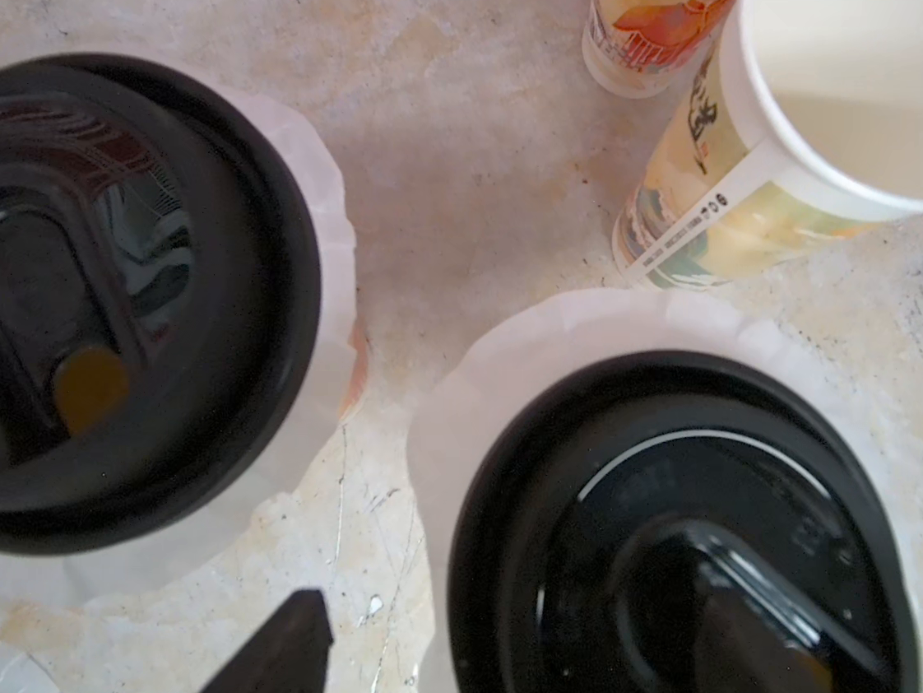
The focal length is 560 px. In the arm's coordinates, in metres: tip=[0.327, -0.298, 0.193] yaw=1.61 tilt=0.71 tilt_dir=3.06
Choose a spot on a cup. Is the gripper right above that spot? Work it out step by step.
Cup: at (902, 40)
Spot straight below the gripper: (507, 618)
Error right in the image: about 0.133 m
Error up in the image: about 0.144 m
Image right, in the arm's axes = (cos(yaw), sin(yaw)) = (cos(1.61), sin(1.61)) = (-0.039, 0.999)
Image up, in the arm's axes = (-sin(yaw), cos(yaw)) = (-0.999, -0.039)
Move = error right * image right + error up * image up = 0.133 * (-0.039, 0.999) + 0.144 * (-0.999, -0.039) = (-0.149, 0.127) m
Goal = tip + move = (0.327, -0.298) + (-0.149, 0.127) = (0.178, -0.171) m
Length of the move = sqrt((-0.149)^2 + 0.127^2) = 0.196 m
Lined up (within 0.02 m)? 0.196 >= 0.02, so no
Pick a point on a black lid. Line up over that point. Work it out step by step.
Black lid: at (62, 284)
Spot straight below the gripper: (507, 618)
Error right in the image: about -0.077 m
Error up in the image: about 0.053 m
Image right, in the arm's axes = (cos(yaw), sin(yaw)) = (cos(1.61), sin(1.61)) = (-0.039, 0.999)
Image up, in the arm's axes = (-sin(yaw), cos(yaw)) = (-0.999, -0.039)
Move = error right * image right + error up * image up = -0.077 * (-0.039, 0.999) + 0.053 * (-0.999, -0.039) = (-0.050, -0.079) m
Goal = tip + move = (0.327, -0.298) + (-0.050, -0.079) = (0.277, -0.377) m
Length of the move = sqrt((-0.050)^2 + (-0.079)^2) = 0.093 m
Lined up to begin with (within 0.02 m)? 0.093 >= 0.02, so no
